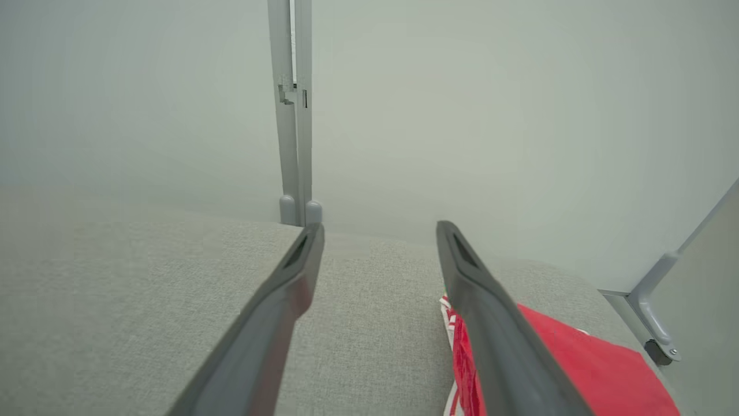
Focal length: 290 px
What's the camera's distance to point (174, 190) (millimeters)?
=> 753mm
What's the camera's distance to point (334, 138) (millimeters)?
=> 625mm
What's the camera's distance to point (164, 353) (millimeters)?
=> 243mm
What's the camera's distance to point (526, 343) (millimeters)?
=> 62mm
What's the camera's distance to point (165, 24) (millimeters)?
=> 544mm
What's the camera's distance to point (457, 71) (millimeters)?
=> 530mm
